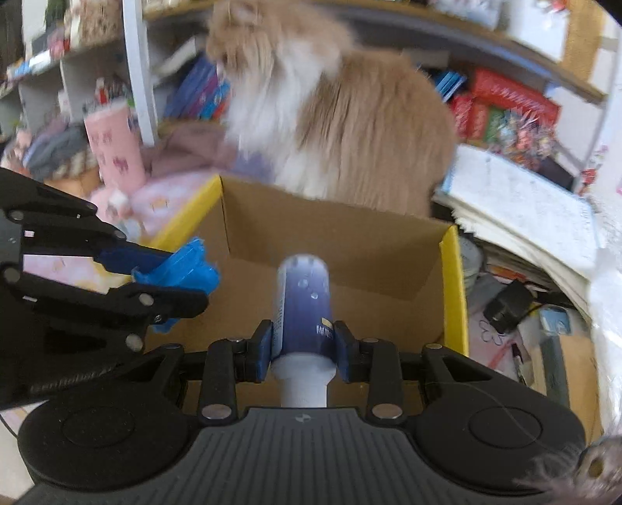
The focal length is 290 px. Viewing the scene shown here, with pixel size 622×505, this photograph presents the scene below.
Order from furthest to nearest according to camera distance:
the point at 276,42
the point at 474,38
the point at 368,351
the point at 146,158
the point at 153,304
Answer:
the point at 146,158, the point at 474,38, the point at 276,42, the point at 153,304, the point at 368,351

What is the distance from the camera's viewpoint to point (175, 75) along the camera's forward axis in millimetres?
523

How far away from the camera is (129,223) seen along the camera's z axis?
347 millimetres

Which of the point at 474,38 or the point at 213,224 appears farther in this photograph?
the point at 474,38

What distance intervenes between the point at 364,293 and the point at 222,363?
266 mm

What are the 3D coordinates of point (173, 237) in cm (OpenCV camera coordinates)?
(-10.9, -1.8, 22.8)

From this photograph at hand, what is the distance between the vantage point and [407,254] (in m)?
0.27

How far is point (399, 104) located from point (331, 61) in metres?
0.09

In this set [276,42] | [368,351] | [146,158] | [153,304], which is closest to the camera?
[368,351]

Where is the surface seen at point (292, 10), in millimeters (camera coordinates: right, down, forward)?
(-10, -265, 225)

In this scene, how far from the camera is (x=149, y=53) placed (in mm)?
449

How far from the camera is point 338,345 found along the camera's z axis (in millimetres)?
114

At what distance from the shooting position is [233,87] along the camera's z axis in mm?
288

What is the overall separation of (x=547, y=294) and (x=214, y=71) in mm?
741

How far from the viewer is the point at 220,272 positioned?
0.34 metres

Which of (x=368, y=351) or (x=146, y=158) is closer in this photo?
(x=368, y=351)

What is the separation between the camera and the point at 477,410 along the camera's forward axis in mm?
49

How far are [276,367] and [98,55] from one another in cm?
111.4

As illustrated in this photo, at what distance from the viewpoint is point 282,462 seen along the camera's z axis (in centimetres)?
4.3

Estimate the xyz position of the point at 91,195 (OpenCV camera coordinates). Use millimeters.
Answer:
(-421, -127, 459)

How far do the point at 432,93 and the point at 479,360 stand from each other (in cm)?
31.6

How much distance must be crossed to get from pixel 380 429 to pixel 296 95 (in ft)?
0.99

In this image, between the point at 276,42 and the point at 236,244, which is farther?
the point at 236,244
